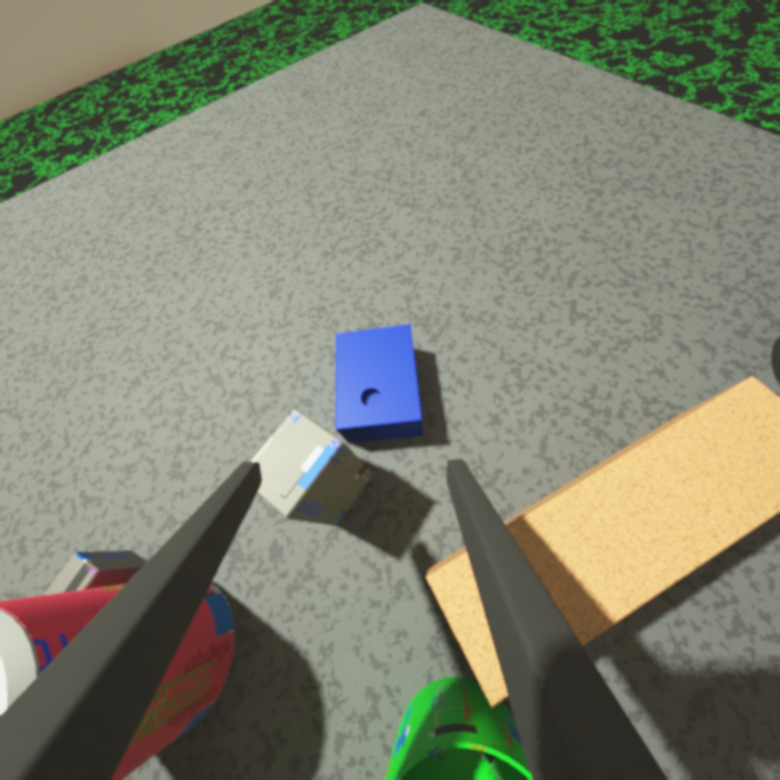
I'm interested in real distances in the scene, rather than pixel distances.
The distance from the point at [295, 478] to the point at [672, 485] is 6.5 inches.
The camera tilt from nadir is 26 degrees.
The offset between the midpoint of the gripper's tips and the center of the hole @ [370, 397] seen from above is 2.3 inches.
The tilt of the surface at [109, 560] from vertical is 0 degrees.
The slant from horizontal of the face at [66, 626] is 90 degrees.
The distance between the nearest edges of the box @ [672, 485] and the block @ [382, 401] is 2.8 inches.
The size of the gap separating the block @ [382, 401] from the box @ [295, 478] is 0.3 inches.
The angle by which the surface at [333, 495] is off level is 90 degrees.
